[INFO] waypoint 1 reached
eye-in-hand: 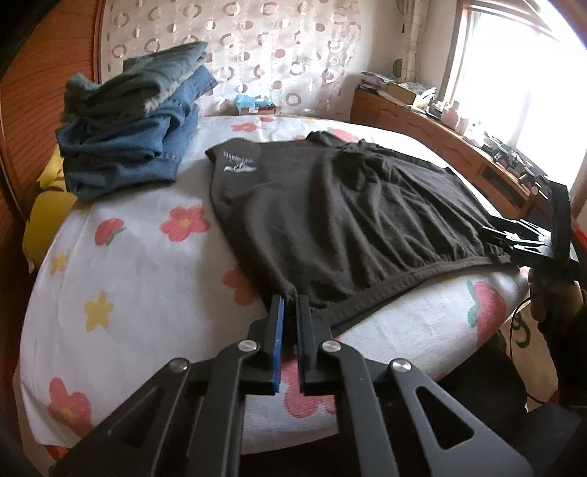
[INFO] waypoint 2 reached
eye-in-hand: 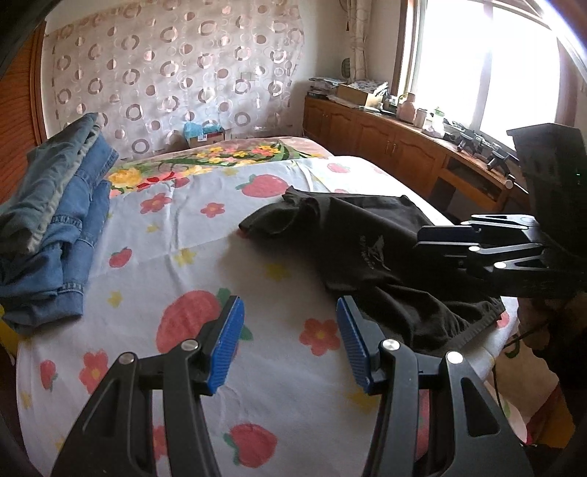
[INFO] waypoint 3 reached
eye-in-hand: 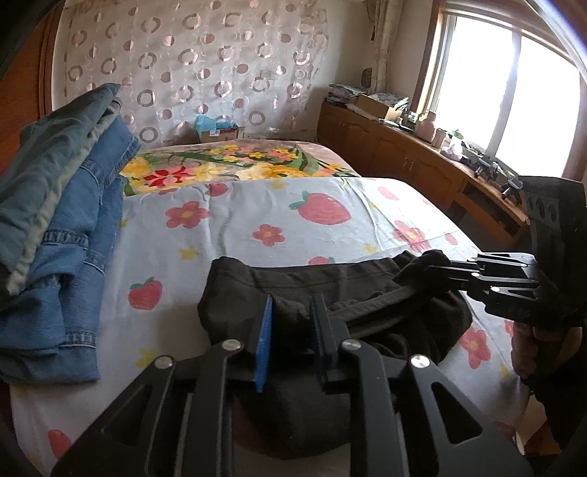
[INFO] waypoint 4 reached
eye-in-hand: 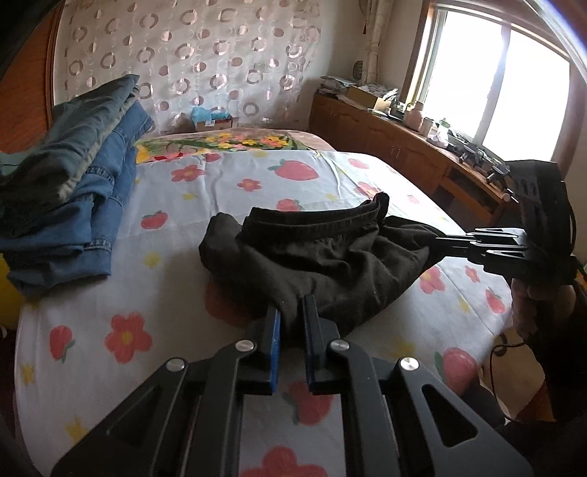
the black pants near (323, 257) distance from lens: 16.6 centimeters.
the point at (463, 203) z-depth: 101.5 centimeters.
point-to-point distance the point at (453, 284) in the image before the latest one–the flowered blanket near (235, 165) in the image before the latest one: 100.8 centimeters.
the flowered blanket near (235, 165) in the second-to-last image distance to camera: 98.7 centimeters.
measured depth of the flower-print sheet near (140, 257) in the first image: 14.3 centimeters.
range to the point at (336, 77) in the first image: 168.3 centimeters.
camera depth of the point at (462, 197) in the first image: 29.2 centimeters.
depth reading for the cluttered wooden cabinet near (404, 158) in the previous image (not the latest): 131.6 centimeters.
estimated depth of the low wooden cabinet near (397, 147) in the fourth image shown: 133.8 centimeters.
